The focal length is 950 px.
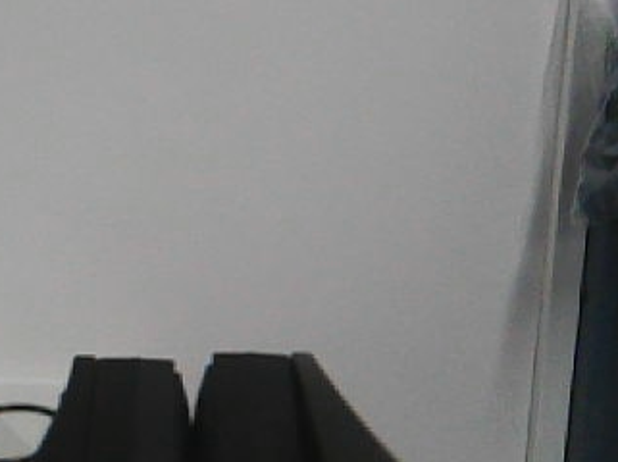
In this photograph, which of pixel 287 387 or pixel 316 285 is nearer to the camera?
pixel 287 387

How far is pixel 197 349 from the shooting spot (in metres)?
0.771

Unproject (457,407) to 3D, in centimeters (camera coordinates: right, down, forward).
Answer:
(11.8, 14.2, 80.8)

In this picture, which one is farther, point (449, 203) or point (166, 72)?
point (449, 203)

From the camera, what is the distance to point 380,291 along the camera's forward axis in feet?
2.536

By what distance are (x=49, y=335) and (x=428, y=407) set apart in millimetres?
312

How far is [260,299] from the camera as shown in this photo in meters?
0.765

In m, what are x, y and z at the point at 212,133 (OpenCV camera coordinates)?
(-0.073, -0.074, 0.723)

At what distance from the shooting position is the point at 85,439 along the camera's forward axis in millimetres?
96

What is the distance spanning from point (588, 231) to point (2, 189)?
44.7cm

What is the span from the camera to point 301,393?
0.109 meters

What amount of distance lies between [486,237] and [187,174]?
0.237 m

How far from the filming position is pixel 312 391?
111 millimetres

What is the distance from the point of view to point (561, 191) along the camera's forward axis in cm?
75.3

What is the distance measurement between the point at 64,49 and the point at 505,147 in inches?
13.47

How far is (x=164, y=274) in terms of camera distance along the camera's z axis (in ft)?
2.464

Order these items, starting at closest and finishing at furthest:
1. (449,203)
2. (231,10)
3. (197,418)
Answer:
(197,418)
(231,10)
(449,203)

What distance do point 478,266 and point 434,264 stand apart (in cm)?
3.4

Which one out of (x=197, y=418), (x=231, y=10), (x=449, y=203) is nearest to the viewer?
(x=197, y=418)

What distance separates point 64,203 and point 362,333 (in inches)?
10.20

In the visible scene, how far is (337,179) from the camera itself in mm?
744

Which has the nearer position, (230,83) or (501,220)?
(230,83)

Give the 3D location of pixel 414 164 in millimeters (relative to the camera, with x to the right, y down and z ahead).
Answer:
(80, -51, 747)
